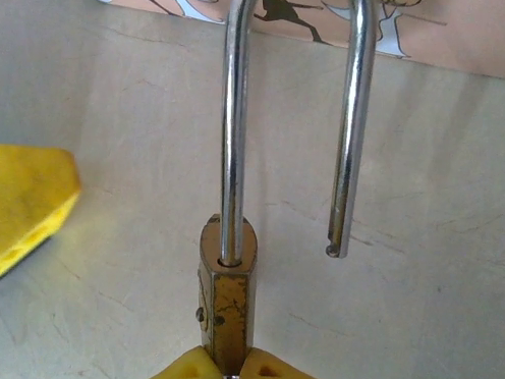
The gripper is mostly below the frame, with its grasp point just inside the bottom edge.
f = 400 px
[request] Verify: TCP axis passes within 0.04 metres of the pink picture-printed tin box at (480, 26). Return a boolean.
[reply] False
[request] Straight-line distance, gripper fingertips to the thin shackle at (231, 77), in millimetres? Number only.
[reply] 65
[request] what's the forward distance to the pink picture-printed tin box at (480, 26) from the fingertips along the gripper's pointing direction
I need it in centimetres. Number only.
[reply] 2.0
